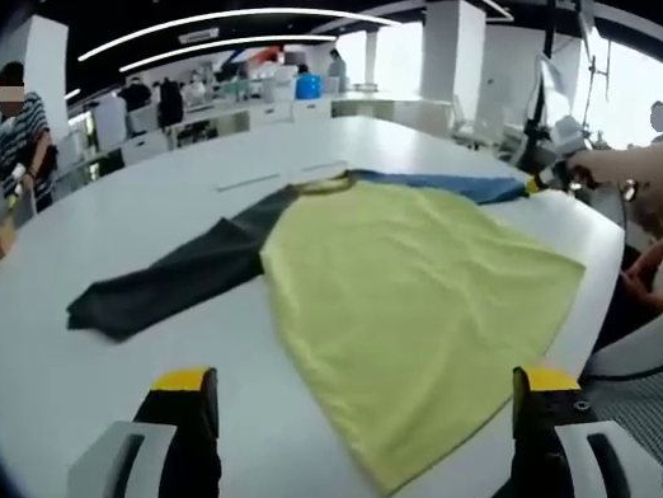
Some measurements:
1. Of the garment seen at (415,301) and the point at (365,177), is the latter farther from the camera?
yes
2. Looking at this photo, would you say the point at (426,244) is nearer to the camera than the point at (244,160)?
yes
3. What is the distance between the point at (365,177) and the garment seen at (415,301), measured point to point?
I'd say 30.6 cm.
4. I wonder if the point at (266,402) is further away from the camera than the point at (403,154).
no
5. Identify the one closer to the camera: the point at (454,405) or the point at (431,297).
The point at (454,405) sits closer.
